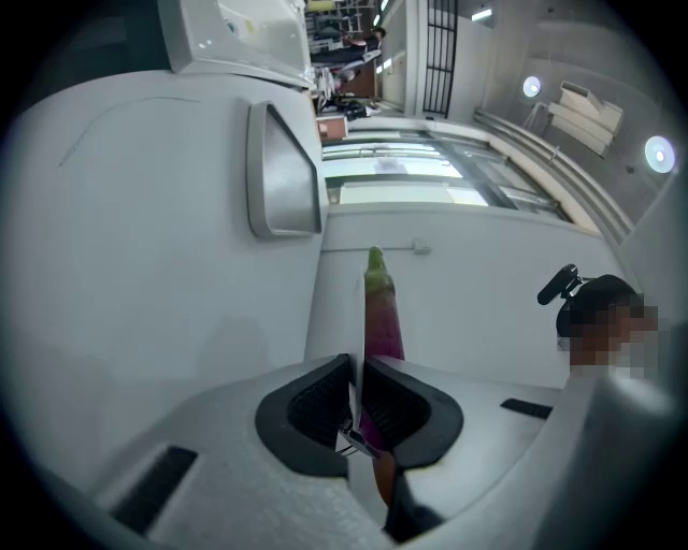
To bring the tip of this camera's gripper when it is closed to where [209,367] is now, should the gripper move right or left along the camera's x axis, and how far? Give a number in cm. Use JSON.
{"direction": "left", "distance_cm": 17.4}

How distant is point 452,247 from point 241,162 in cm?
98.9

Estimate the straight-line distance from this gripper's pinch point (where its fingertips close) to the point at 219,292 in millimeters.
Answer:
190

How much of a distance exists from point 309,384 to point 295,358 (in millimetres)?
382

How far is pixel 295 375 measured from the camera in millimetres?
74

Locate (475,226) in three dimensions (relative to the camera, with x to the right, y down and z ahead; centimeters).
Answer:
(85.9, -31.9, 90.4)

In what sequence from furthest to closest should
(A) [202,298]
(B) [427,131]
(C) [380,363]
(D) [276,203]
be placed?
1. (B) [427,131]
2. (D) [276,203]
3. (A) [202,298]
4. (C) [380,363]

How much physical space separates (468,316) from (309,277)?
724 millimetres

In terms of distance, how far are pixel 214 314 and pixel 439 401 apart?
0.23m

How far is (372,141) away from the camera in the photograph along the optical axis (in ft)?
8.84

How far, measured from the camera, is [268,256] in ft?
0.99

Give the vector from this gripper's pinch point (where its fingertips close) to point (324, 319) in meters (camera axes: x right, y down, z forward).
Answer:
(-0.109, 0.146, 0.570)

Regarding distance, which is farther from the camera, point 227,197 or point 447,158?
point 447,158

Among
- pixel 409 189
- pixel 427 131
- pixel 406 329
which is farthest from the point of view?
pixel 427 131

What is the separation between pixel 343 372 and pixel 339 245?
31.90 inches

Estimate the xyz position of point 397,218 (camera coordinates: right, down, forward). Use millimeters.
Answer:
(306, -340, 952)

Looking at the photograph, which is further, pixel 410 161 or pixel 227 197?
pixel 410 161

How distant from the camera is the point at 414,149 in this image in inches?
96.34

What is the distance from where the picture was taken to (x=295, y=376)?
0.07m

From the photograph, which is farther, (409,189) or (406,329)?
(409,189)

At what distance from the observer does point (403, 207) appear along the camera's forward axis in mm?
998

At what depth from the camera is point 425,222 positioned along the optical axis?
0.93 meters

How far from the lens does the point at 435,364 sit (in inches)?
22.10

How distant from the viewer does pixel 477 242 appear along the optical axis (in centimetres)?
84.1

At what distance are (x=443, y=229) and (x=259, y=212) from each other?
100.3cm

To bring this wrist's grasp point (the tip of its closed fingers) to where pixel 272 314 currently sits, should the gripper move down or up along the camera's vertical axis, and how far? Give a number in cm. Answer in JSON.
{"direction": "down", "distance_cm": 3.0}

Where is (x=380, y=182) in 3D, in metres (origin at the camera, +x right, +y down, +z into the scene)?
(0.396, -1.122, 1.817)
